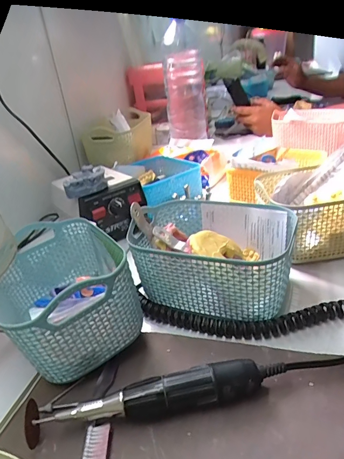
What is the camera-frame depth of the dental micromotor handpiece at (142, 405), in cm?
27.7
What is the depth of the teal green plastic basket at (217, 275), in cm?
39.5
